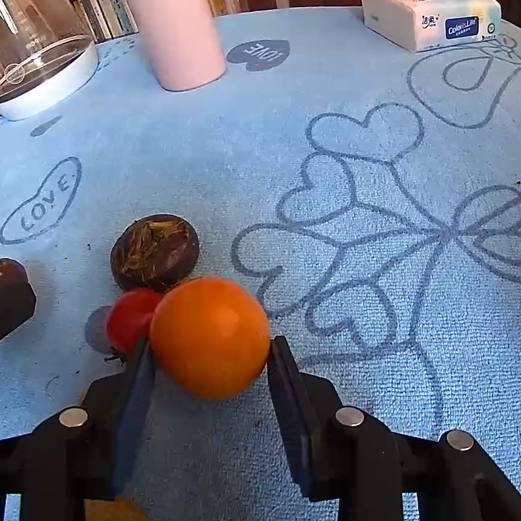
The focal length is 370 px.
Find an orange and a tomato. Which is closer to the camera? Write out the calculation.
Orange: pixel (210, 337), depth ≈ 10.3 cm
Tomato: pixel (131, 318), depth ≈ 13.7 cm
Comparison: 10.3 < 13.7
Closer to the camera: orange
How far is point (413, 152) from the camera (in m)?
0.182
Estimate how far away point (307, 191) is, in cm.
18.5
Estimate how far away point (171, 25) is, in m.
0.255
